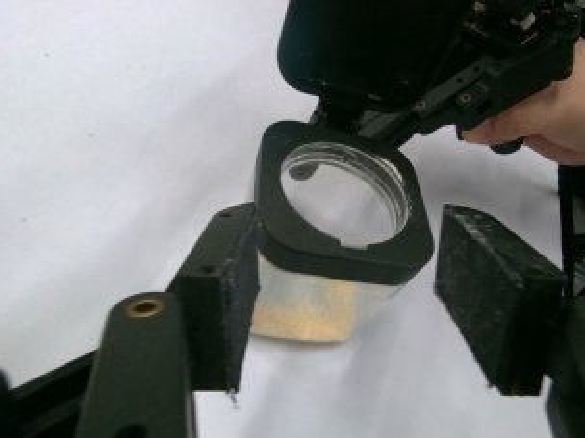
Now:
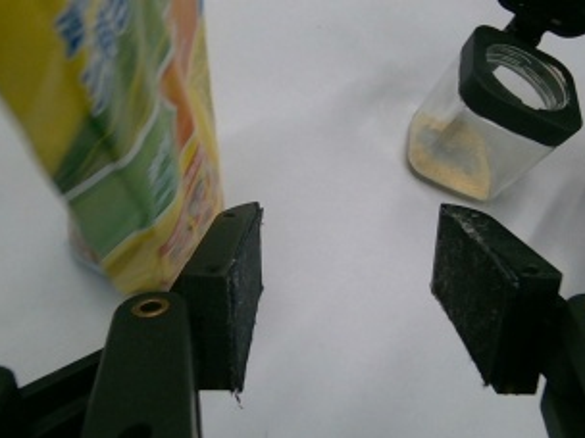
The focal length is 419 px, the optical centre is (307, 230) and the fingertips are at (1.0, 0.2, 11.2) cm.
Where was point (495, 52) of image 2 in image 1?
[305, 152]
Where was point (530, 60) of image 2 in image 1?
[354, 154]
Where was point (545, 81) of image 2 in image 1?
[380, 177]
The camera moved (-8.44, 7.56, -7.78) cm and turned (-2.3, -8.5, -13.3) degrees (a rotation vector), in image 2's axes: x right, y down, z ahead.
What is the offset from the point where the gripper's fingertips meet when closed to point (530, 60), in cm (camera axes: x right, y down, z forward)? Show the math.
Match in image 1: (354, 154)
Lens distortion: small
Corrected for the turn = (354, 154) rotated by (2.3, 8.5, 13.3) degrees = (438, 155)
Disparity in y = 155 − 60 = 95 px
Pixels from centre = 155 − 230 = -75 px
Depth = (focal length × move down − pixels from centre × move ahead) / disparity = (419 × 7.56 − (-75) × (-7.78)) / 95 = (3167.64 − 583.5) / 95 = 2584.14 / 95 = 27.2 cm
Right of the camera = (x − centre x) × depth / focal length = (530 − 307) × 27.2 / 419 = 14.5 cm
Down from the camera = (y − centre y) × depth / focal length = (60 − 230) × 27.2 / 419 = -11.0 cm
Offset = (right, down, depth) − fingertips = (14.5, -11.0, 27.2) − (1.0, 0.2, 11.2) = (13.5, -11.2, 16.0) cm
Between the fingers? no
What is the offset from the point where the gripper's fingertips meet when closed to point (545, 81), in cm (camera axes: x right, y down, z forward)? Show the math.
Match in image 1: (380, 177)
Lens distortion: small
Corrected for the turn = (380, 177) rotated by (2.3, 8.5, 13.3) degrees = (459, 184)
Disparity in y = 184 − 81 = 103 px
Pixels from centre = 184 − 230 = -46 px
Depth = (focal length × move down − pixels from centre × move ahead) / disparity = (419 × 7.56 − (-46) × (-7.78)) / 103 = (3167.64 − 357.88) / 103 = 2809.76 / 103 = 27.3 cm
Right of the camera = (x − centre x) × depth / focal length = (545 − 307) × 27.3 / 419 = 15.5 cm
Down from the camera = (y − centre y) × depth / focal length = (81 − 230) × 27.3 / 419 = -9.7 cm
Offset = (right, down, depth) − fingertips = (15.5, -9.7, 27.3) − (1.0, 0.2, 11.2) = (14.5, -9.9, 16.1) cm
Between the fingers? no
